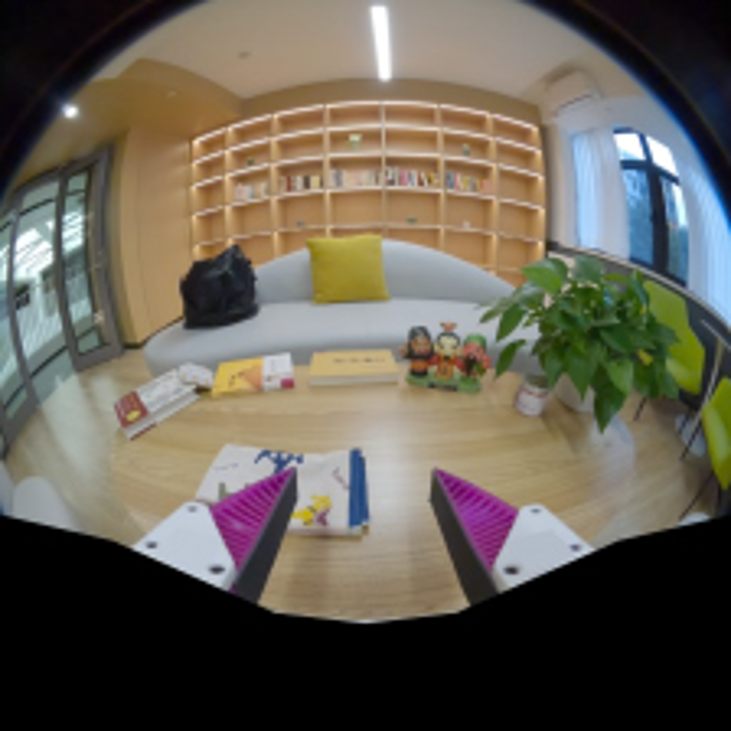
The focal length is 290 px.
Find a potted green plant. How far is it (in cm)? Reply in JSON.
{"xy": [598, 327], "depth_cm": 35.9}
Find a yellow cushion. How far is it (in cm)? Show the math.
Pixel: (344, 269)
Endpoints: (313, 271), (378, 266)
Span in the image = sqrt((378 - 313)^2 + (271 - 266)^2) = 65 px
True span ≈ 34.4 cm
Distance = focal length * true span / span in the image = 290 * 34.4 / 65 = 153.5 cm
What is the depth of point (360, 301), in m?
1.469
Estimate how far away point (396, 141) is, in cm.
222.2
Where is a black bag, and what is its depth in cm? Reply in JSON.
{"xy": [223, 292], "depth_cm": 111.3}
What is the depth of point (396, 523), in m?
0.335
